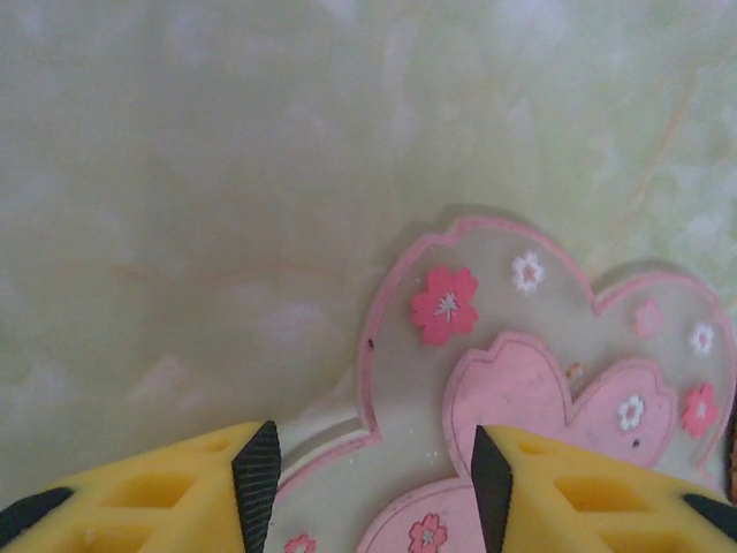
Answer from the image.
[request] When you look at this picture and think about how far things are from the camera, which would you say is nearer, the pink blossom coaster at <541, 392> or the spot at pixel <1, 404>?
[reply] the spot at pixel <1, 404>
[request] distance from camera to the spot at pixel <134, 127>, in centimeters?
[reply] 8.1 centimeters
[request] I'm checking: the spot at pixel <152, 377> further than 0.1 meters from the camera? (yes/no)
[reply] no
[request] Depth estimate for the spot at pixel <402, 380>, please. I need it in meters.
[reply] 0.103 meters
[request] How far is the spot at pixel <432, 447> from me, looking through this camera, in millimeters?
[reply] 107 millimeters
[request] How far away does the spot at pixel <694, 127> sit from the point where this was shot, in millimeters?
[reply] 128 millimeters
